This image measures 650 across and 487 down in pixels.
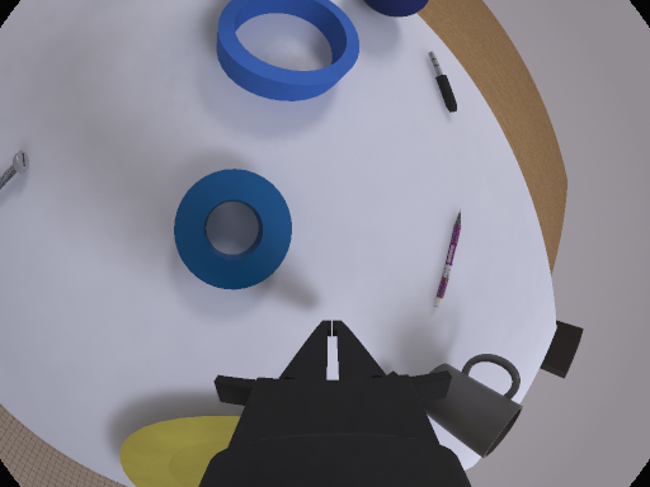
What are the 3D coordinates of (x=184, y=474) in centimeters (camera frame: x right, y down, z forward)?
(-13.6, 22.4, 12.8)

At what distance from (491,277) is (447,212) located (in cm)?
13.7

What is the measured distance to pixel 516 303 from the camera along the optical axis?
12.64 inches

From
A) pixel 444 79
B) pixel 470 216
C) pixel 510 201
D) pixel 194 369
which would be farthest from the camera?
pixel 510 201

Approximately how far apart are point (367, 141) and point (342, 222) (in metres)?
0.064

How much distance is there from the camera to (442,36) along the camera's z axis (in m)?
1.353

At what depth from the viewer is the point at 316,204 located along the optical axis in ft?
0.517

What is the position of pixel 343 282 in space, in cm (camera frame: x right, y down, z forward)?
(1.3, 2.8, 17.2)

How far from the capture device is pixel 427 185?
0.196 m

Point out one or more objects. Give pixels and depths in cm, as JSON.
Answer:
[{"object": "pen", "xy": [448, 261], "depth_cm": 21.1}, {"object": "plug", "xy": [443, 85], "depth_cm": 18.5}, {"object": "plate", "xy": [175, 450], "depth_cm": 12.5}, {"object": "mug", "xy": [476, 406], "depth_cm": 16.7}]

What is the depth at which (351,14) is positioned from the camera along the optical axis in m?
0.147

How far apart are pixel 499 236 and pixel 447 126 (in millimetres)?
164

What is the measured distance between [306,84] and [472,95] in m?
0.232

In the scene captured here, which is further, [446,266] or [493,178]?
[493,178]

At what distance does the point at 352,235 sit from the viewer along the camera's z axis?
0.171m

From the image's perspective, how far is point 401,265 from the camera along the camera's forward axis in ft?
0.634

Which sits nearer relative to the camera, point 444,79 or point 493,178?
point 444,79

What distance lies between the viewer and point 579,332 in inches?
39.51
